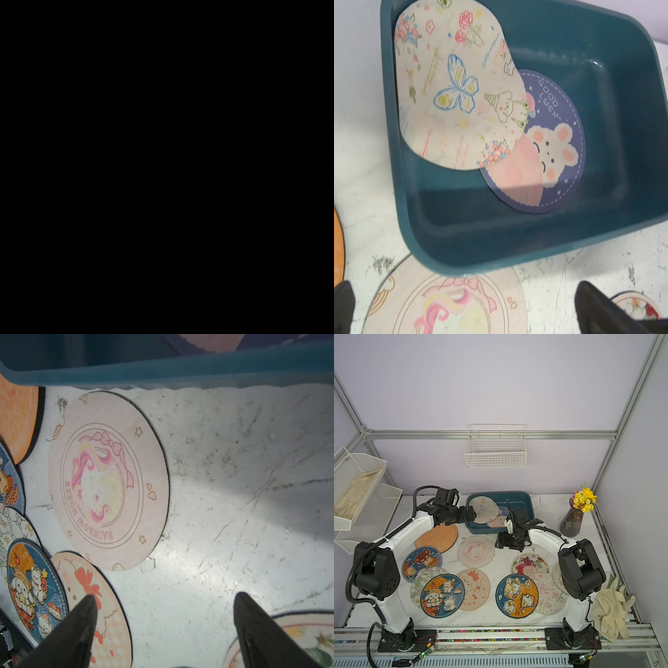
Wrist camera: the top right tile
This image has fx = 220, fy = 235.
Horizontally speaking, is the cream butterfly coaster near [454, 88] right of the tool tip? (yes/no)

no

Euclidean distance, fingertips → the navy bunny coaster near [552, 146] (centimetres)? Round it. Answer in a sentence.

Measured from the fingertips, the navy bunny coaster near [552, 146] is 24 centimetres away.

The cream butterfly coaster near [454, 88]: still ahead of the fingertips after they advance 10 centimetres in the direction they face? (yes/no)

yes

